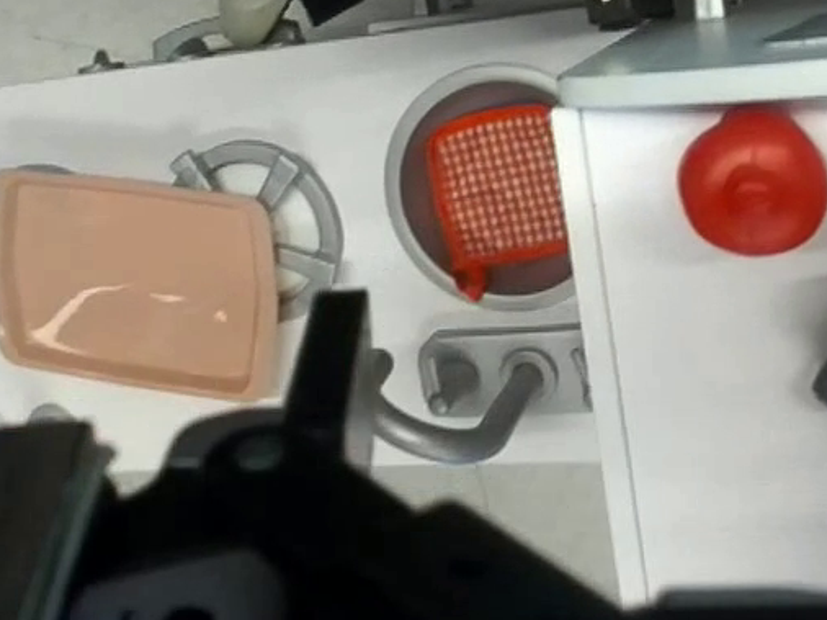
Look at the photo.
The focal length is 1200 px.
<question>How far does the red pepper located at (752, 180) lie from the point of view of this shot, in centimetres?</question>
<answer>about 31.4 cm</answer>
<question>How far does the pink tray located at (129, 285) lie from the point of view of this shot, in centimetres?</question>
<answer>about 83.4 cm</answer>
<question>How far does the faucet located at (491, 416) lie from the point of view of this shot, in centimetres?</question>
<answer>about 69.7 cm</answer>
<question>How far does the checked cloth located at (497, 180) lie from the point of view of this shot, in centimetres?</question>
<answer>about 80.5 cm</answer>
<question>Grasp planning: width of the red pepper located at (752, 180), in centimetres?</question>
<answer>about 3.8 cm</answer>
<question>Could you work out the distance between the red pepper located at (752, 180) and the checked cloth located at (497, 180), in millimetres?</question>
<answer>about 495 mm</answer>
